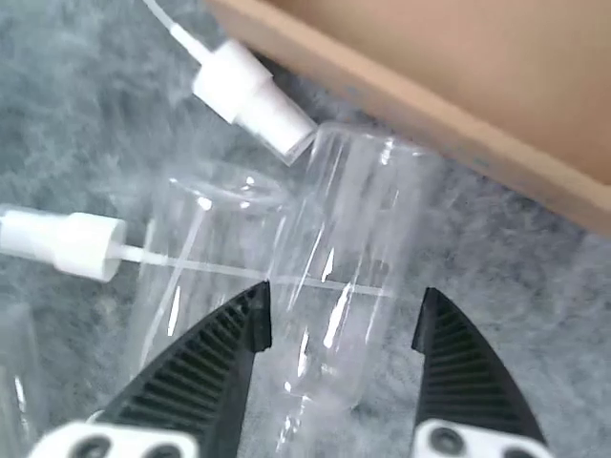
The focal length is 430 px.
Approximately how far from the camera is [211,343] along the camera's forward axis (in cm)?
10.6

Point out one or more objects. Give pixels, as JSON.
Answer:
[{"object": "cardboard box", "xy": [430, 125]}, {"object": "clear bottle", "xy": [348, 230]}]

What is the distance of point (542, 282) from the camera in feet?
0.561

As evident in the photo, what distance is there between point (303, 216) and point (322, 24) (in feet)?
0.237

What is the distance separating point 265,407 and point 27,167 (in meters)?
0.135

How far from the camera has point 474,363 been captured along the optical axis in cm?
9.8

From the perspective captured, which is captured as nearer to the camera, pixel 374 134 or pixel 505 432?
pixel 505 432

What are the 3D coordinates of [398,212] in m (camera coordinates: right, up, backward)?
(0.033, 0.007, -0.167)

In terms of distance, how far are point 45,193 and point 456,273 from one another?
16.4 cm

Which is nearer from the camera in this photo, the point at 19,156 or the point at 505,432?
the point at 505,432

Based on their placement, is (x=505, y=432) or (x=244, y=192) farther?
(x=244, y=192)

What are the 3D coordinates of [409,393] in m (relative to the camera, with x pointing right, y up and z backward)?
(0.039, -0.067, -0.178)

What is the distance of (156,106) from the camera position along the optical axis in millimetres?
163

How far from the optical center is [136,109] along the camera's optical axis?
16.4 centimetres

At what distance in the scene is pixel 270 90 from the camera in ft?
0.495

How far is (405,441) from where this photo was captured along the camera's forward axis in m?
0.182

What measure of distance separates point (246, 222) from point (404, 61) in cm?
8.6

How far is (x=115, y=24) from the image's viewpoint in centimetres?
16.1
